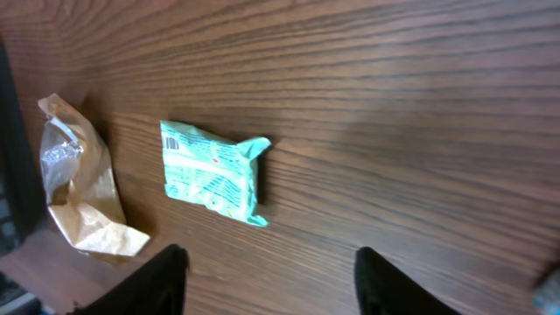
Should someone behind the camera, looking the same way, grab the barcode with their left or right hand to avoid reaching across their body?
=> left
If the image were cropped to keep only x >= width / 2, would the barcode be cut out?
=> yes
